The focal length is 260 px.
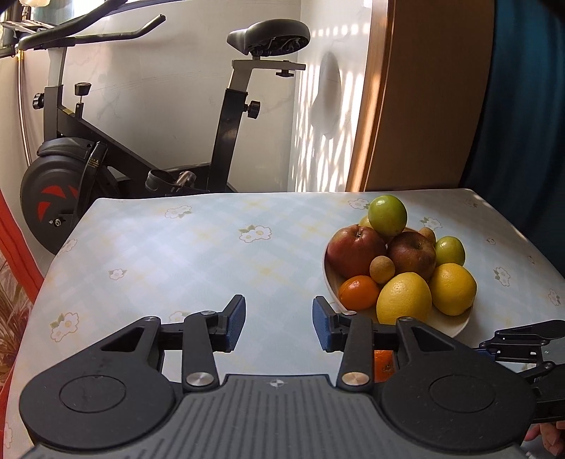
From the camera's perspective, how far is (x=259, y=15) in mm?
689

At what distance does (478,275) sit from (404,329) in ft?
1.126

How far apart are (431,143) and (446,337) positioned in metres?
0.548

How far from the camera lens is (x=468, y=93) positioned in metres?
0.404

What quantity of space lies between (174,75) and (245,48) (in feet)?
1.444

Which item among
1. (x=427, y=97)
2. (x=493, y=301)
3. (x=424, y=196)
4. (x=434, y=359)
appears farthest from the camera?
(x=424, y=196)

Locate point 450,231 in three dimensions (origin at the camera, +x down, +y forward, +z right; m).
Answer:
(-0.013, 0.394, 0.303)

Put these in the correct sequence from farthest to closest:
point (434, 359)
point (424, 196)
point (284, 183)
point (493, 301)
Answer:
1. point (284, 183)
2. point (424, 196)
3. point (493, 301)
4. point (434, 359)

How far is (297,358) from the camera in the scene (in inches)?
8.79

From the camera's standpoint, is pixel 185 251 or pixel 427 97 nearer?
pixel 185 251

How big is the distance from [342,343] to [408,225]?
1.191ft

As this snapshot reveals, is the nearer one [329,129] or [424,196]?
[424,196]

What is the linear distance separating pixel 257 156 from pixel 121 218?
0.768 m

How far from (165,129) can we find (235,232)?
76.9 cm

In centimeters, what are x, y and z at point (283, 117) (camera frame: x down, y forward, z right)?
(-48.5, 97.4, 2.3)

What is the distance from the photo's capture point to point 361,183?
1.716 feet

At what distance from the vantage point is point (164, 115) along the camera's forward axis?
85.9 cm

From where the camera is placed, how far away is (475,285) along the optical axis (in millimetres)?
230

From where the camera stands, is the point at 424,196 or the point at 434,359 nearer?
the point at 434,359

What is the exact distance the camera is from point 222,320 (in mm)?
106

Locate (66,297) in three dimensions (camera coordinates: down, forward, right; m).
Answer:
(0.072, 0.243, -0.260)

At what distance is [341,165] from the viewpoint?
61.9 centimetres

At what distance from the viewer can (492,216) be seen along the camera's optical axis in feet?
1.483
